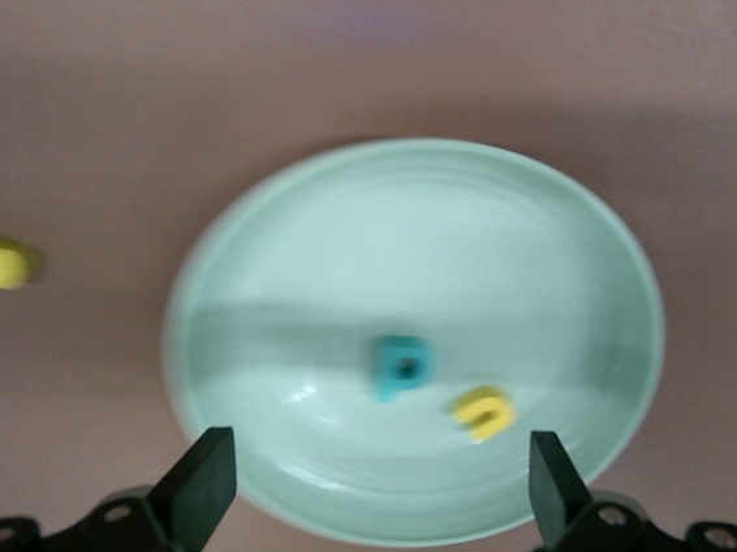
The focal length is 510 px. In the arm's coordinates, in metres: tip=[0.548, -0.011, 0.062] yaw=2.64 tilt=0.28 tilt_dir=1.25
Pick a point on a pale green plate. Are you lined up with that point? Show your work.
Pale green plate: pixel (464, 246)
Where the gripper would land: (386, 343)
Gap right in the picture ≈ 0.033 m
Gap up in the picture ≈ 0.043 m
Picture right, in the arm's axes = (cos(yaw), sin(yaw)) = (cos(2.64), sin(2.64)) = (-0.877, 0.481)
Picture up, in the arm's axes = (-sin(yaw), cos(yaw)) = (-0.481, -0.877)
Move = gap right · picture right + gap up · picture up = 0.033 · (-0.877, 0.481) + 0.043 · (-0.481, -0.877) = (-0.050, -0.022) m
New position = tip + move = (0.548, -0.011) + (-0.050, -0.022) = (0.498, -0.033) m
Length of the move = √((-0.050)² + (-0.022)²) = 0.055 m
Lined up (within 0.02 m)? 0.055 ≥ 0.02, so no
